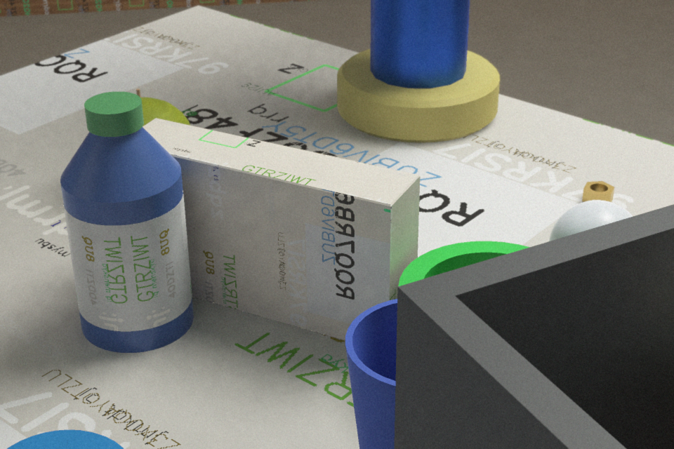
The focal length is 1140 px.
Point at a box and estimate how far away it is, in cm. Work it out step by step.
Position in the image: (291, 227)
Edge pixels: (254, 313), (290, 147)
Apparent size = √((290 - 254)² + (313 - 147)²) = 170 px
True size ≈ 10.2 cm
Distance from the camera = focal length · true size / apparent size = 1140 · 10.2 / 170 = 68.4 cm
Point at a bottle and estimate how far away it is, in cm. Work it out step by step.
Position in the image: (127, 231)
Edge pixels: (111, 92), (140, 351)
Apparent size = √((140 - 111)² + (351 - 92)²) = 261 px
True size ≈ 14.7 cm
Distance from the camera = focal length · true size / apparent size = 1140 · 14.7 / 261 = 64.2 cm
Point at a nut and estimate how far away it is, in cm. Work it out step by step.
Position in the image: (598, 191)
Edge pixels: (583, 191), (614, 192)
Apparent size = √((614 - 583)² + (192 - 191)²) = 31 px
True size ≈ 2.1 cm
Distance from the camera = focal length · true size / apparent size = 1140 · 2.1 / 31 = 77.2 cm
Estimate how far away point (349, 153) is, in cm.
86.1
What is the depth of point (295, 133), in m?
0.893
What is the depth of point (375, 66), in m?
0.895
